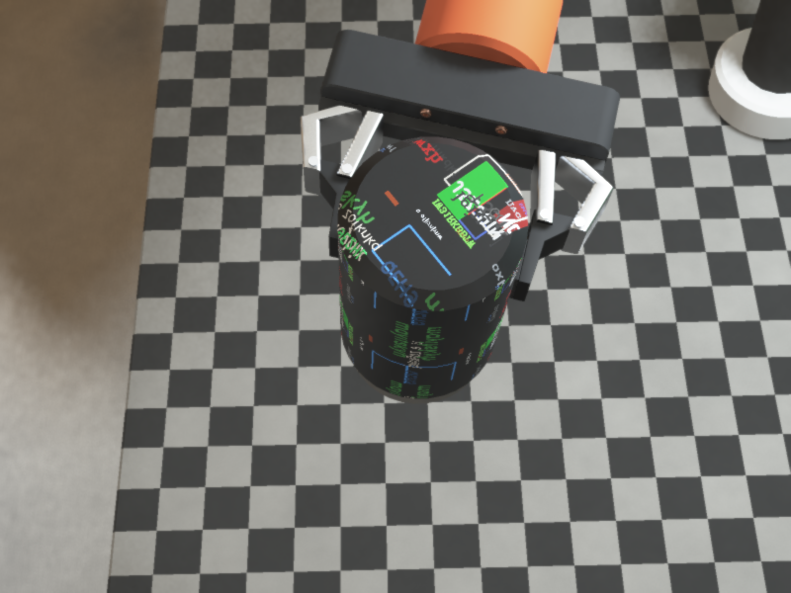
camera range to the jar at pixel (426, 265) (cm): 48.6
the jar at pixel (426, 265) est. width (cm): 7.1
